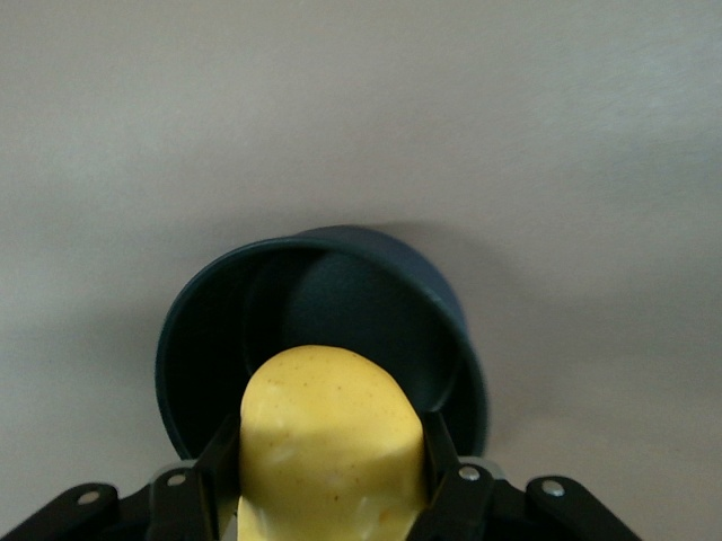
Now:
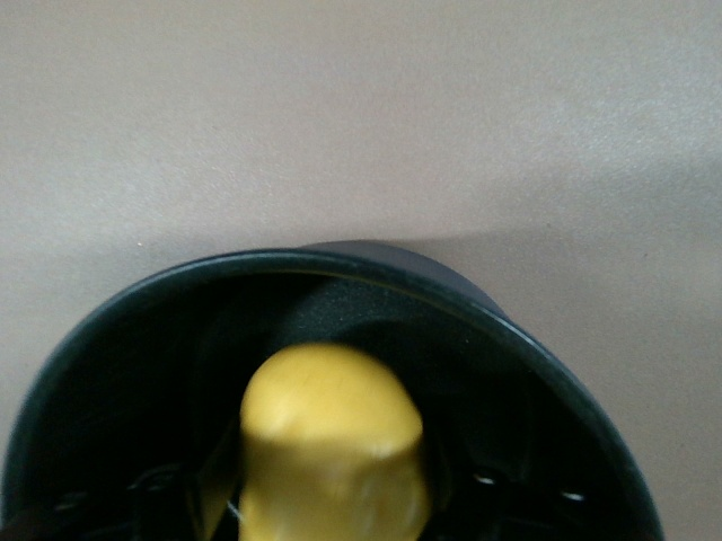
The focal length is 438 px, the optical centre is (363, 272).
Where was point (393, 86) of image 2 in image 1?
[372, 116]
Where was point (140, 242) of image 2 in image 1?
[207, 225]
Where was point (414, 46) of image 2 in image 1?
[385, 90]
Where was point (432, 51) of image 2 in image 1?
[397, 93]
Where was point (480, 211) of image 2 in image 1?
[432, 198]
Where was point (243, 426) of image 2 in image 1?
on the gripper
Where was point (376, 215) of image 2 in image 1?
[364, 203]
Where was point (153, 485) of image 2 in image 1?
on the gripper
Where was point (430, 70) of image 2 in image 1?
[396, 105]
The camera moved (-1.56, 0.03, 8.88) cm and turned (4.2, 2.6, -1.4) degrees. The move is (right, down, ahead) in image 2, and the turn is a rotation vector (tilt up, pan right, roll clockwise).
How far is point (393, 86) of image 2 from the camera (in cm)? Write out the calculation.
Same point in image 1: (372, 116)
Lens distortion: small
Corrected for the turn = (372, 116) rotated by (-4.2, -2.6, 1.4) degrees = (355, 151)
Shift in y = 151 - 86 = 65 px
Pixels from centre = 151 - 272 = -121 px
Depth = (focal length * move down - pixels from centre * move ahead) / shift = (438 * 0.03 - (-121) * 8.88) / 65 = (13.14 - (-1074.48)) / 65 = 1087.62 / 65 = 16.7 cm
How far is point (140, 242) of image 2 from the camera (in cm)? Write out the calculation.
Same point in image 1: (207, 225)
Lens distortion: small
Corrected for the turn = (207, 225) rotated by (-4.2, -2.6, 1.4) degrees = (186, 253)
Shift in x = 186 - 140 = 46 px
Pixels from centre = 186 - 363 = -177 px
Depth = (focal length * move right - pixels from centre * move ahead) / shift = (438 * (-1.56) - (-177) * 8.88) / 46 = (-683.28 - (-1571.76)) / 46 = 888.48 / 46 = 19.3 cm
